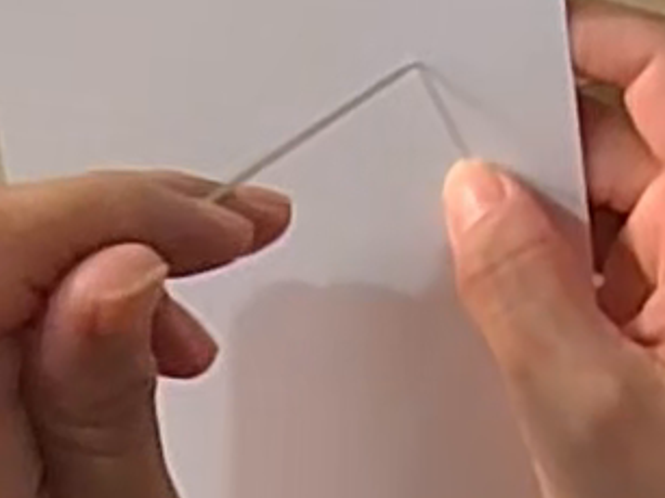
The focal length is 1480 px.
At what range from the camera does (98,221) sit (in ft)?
0.72

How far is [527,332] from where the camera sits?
275 millimetres

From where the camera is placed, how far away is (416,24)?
29.9 cm

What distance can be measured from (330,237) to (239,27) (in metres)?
0.05

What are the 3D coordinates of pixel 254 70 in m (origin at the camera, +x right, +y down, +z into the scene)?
(-0.016, -0.038, 0.310)

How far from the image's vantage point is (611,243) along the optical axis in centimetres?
31.1

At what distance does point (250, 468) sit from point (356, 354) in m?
0.04

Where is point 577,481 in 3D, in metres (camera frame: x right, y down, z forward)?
(0.044, 0.042, 0.270)

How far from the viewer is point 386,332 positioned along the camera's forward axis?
326mm

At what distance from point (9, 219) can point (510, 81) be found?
4.75 inches

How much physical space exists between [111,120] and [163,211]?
0.10 meters

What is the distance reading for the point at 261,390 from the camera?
337mm

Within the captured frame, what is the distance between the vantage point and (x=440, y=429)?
1.066 feet

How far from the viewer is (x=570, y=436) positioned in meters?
0.27

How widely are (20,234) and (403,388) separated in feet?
0.43

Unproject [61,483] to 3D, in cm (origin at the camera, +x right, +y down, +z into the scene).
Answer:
(-4.0, 3.4, 22.2)

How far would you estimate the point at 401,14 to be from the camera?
29.9cm

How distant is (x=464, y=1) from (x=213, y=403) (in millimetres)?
110
